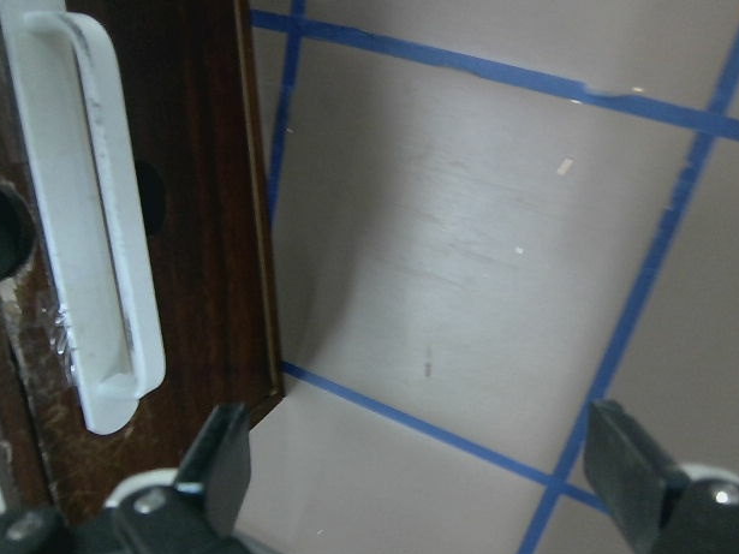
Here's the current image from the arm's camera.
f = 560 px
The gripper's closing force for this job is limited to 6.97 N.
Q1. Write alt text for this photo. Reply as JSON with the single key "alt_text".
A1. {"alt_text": "A dark wooden piece with a white handle beside a pale surface marked with a grid of blue tape, seen between two gripper fingers."}

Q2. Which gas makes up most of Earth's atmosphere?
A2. Nitrogen

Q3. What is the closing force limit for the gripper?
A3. 6.97 N

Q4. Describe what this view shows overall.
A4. A pale, slightly scuffed surface is marked out with crossing strips of blue tape. On the left is a dark brown wooden piece with a long white handle attached to it. The dark tips of a gripper show at the bottom left and bottom right.

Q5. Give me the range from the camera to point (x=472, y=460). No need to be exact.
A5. Approximately 39 centimetres.

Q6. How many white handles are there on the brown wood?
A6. One

